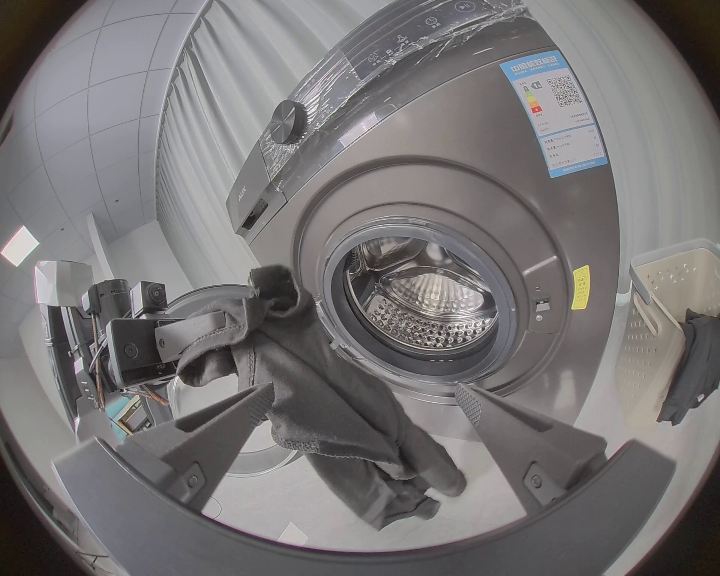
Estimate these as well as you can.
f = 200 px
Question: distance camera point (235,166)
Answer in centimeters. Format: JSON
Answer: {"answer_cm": 94.8}

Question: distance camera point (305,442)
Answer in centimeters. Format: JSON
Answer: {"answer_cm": 8.9}

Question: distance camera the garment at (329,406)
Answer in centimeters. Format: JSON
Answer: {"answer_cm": 10.7}

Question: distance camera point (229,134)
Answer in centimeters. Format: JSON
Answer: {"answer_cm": 84.2}

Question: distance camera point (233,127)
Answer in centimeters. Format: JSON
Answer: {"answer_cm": 80.4}

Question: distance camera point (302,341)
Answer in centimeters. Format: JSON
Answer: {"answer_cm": 12.8}

